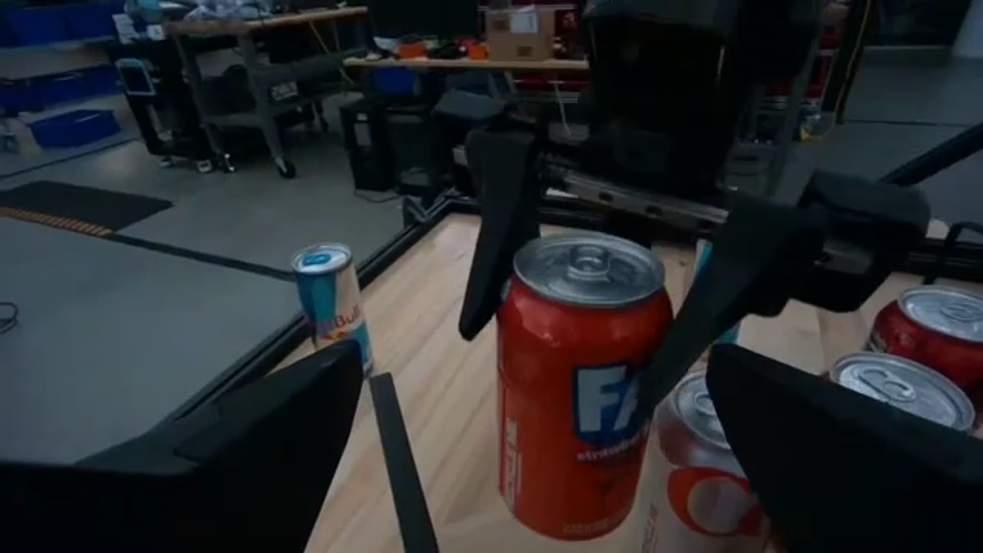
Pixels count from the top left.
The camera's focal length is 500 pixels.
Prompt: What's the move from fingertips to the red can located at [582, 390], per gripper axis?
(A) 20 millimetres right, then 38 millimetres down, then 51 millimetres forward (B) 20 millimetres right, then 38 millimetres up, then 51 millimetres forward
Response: A

